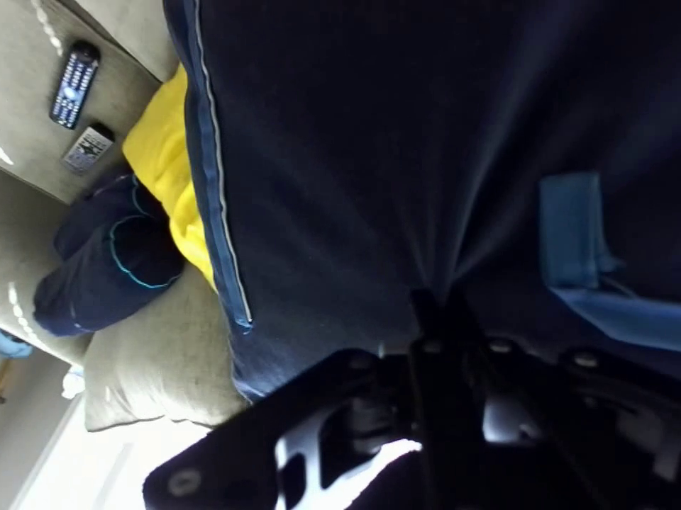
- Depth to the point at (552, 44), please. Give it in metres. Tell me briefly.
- From where the picture was taken, the point at (552, 44) is about 0.156 metres away.
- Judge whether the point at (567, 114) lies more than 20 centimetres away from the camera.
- No
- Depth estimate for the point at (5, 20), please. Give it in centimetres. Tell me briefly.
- In this image, the depth of the point at (5, 20) is roughly 88.4 centimetres.
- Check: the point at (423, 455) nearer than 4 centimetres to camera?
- No
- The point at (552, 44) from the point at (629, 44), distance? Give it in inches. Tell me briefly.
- Between the point at (552, 44) and the point at (629, 44), the distance is 0.9 inches.
